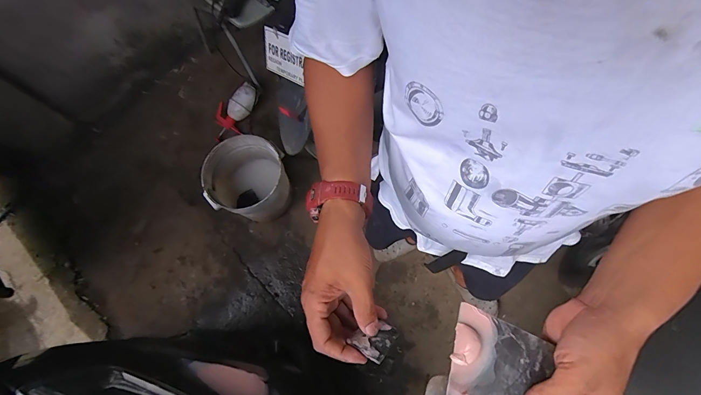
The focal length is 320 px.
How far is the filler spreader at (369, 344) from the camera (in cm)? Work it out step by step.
Edges: (347, 338), (382, 361)
Physical size ≈ 4.5 cm
Size in the image = √((382 - 347)² + (361 - 338)²) = 42 px
Distance = focal length · physical size / size in the image = 320 · 4.5 / 42 = 34.3 cm
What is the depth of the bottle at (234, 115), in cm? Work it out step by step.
Edges: (247, 81), (219, 141)
Physical size ≈ 33.1 cm
Size in the image = √((247 - 219)² + (141 - 81)²) = 66 px
Distance = focal length · physical size / size in the image = 320 · 33.1 / 66 = 160.5 cm
